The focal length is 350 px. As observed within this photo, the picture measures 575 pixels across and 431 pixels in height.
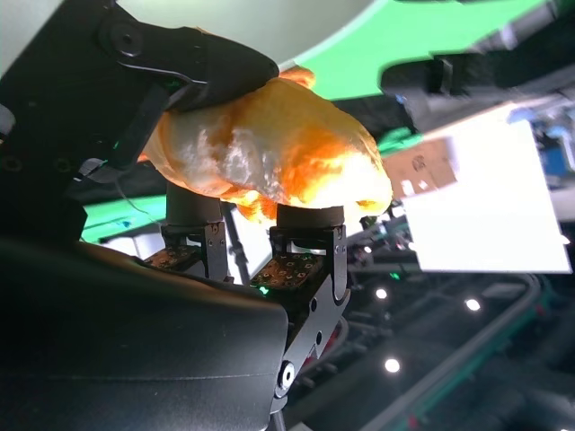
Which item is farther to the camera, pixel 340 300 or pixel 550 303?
pixel 550 303

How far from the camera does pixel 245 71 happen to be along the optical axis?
86mm

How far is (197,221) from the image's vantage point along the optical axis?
0.420ft

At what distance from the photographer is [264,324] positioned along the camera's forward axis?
71mm

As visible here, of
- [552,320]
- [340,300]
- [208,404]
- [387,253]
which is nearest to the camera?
[208,404]

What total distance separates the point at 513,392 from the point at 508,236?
3.993ft

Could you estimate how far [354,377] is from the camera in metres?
3.515

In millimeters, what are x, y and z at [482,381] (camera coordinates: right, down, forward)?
(1491, 1311, 2707)

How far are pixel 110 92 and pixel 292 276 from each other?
0.069m

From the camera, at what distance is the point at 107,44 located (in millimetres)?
63

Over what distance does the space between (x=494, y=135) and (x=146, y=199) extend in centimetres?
200.8

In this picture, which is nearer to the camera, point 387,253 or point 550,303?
point 550,303

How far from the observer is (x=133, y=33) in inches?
2.61

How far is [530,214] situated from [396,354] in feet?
7.101

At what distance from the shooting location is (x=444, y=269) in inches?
103.37

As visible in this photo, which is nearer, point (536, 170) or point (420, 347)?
point (536, 170)

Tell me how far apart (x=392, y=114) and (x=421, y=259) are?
1.847 m

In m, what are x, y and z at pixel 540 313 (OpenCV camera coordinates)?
(2.271, 0.910, 3.151)

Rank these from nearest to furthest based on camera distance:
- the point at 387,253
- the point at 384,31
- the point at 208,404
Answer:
the point at 208,404, the point at 384,31, the point at 387,253

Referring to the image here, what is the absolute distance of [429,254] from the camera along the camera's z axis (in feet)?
8.750

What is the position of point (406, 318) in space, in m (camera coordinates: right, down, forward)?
(1.377, 1.251, 4.180)

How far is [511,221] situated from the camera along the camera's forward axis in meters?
2.157

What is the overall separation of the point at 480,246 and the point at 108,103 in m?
2.643
